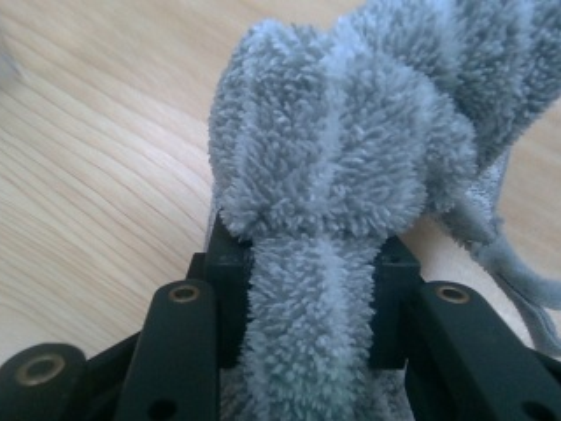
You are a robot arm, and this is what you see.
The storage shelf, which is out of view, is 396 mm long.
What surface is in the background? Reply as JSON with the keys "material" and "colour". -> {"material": "wood or wood-look", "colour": "light tan"}
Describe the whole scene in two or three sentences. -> A fluffy grey cloth is bunched up between the black fingers of a gripper. Below it is a light wooden surface with a visible grain. A narrow strip of fabric hangs off the cloth on the right side.
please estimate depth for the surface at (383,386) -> 0.079 meters
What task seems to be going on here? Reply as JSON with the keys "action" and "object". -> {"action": "gripping", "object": "fluffy grey cloth"}
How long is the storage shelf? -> 396 mm
